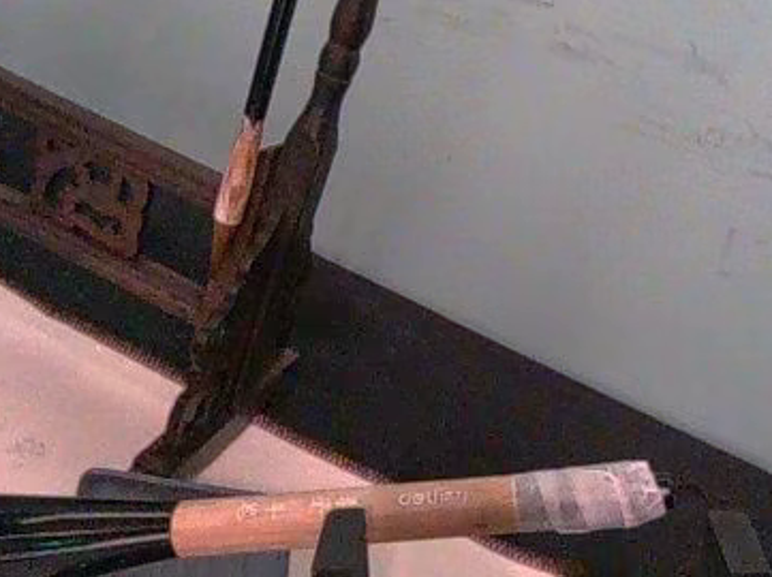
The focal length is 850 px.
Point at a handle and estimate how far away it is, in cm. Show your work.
Position in the image: (584, 498)
Endpoints: (169, 535), (664, 491)
Size in the image = √((664 - 169)² + (535 - 491)²) = 497 px
Real size ≈ 11.2 cm
Distance from the camera = focal length × real size / size in the image = 850 × 11.2 / 497 = 19.2 cm
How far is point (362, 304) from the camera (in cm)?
46.3
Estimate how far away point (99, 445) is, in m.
0.307
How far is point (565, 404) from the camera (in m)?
0.448
